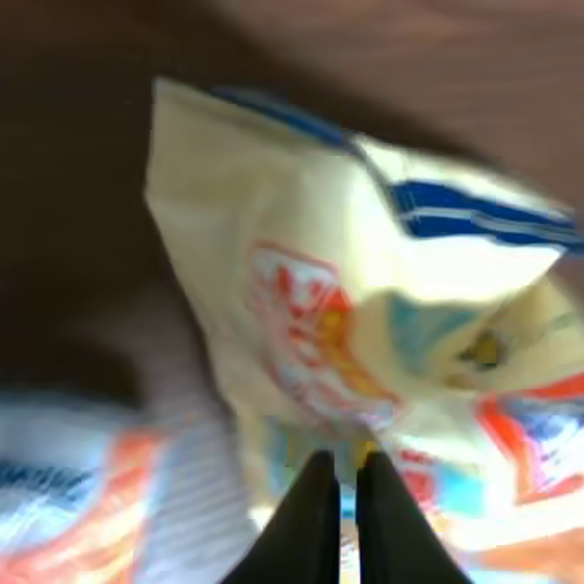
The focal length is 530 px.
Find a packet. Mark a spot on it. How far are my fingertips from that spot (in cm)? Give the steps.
Where the fingertips would meet: pixel (338, 479), depth ≈ 9.5 cm
Packet: pixel (403, 343), depth ≈ 13.4 cm
Forward = object depth - fingertip depth = 13.4 - 9.5 = 3.9 cm
Right of the fingertips ≈ 1.6 cm
Down from the fingertips ≈ -2.1 cm
Total distance = √(forward² + right² + down²) = √(3.9² + 1.6² + (-2.1)²) = 4.7 cm
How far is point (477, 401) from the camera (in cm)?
13.5
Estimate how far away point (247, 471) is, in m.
0.14
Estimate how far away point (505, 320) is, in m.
0.15
